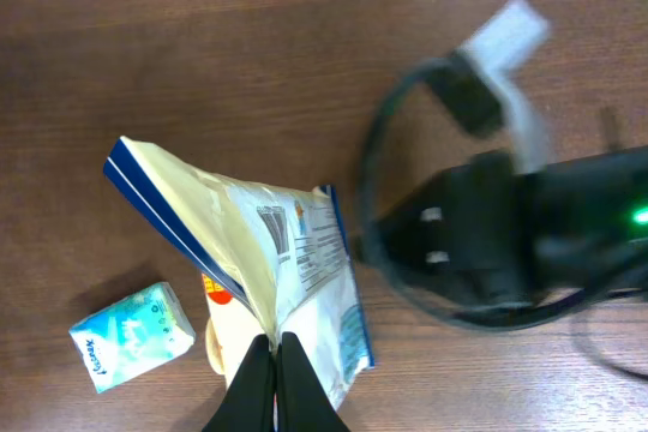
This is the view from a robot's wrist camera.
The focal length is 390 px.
What's the distance to the teal packet from the camera position? A rough figure will do. Answer in a sentence. -> From the viewpoint of this photo, the teal packet is 27 centimetres away.
What's the biggest dimension of the teal packet? A rough figure will do. Answer in a sentence. -> The longest measurement of the teal packet is around 7 centimetres.
What does the teal packet measure across? A rough figure will do. Answer in a sentence. -> The span of the teal packet from edge to edge is 5 centimetres.
